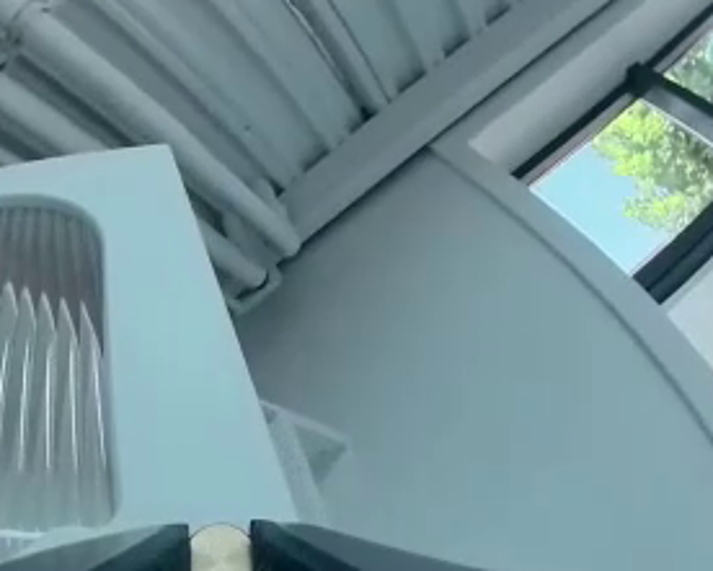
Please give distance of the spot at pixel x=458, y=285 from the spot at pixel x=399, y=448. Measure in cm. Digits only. 52.1
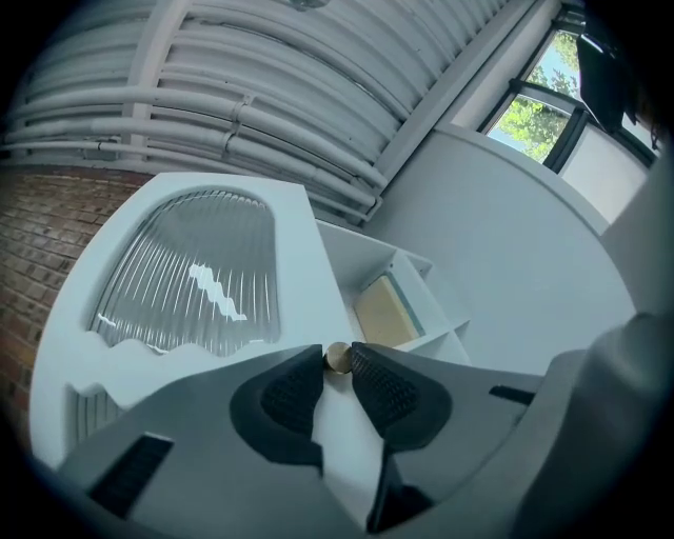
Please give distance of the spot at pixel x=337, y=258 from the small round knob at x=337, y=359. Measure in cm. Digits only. 42.5
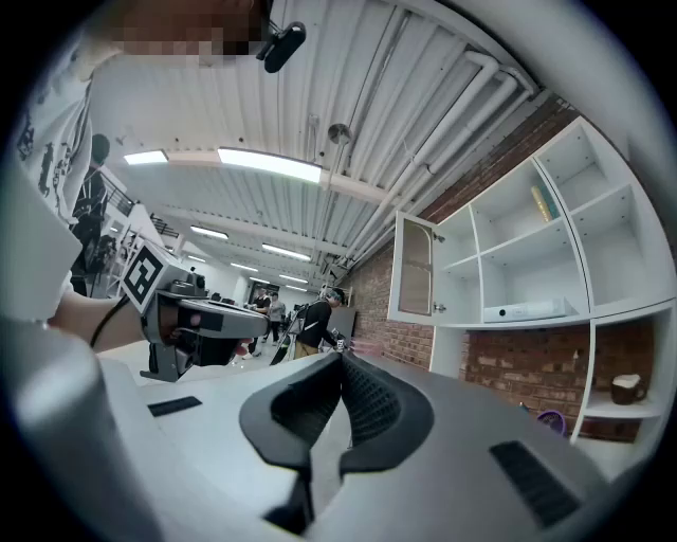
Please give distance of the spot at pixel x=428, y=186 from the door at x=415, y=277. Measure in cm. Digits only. 114.9
